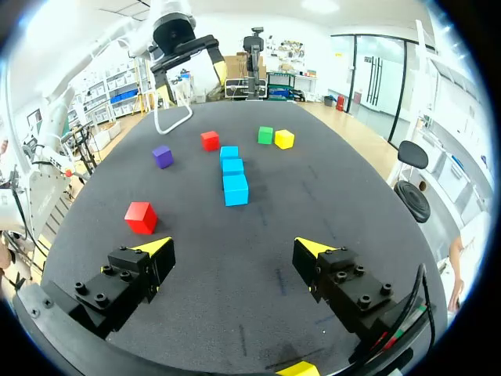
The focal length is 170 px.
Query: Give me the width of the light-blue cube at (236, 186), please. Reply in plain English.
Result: The light-blue cube at (236, 186): about 3.0 centimetres.
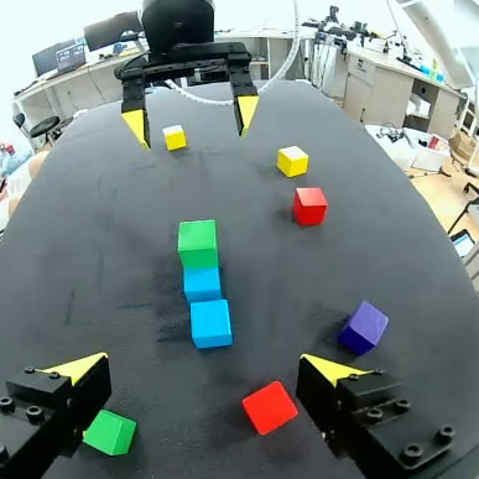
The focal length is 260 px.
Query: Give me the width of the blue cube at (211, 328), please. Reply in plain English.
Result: The blue cube at (211, 328): about 3.0 centimetres.
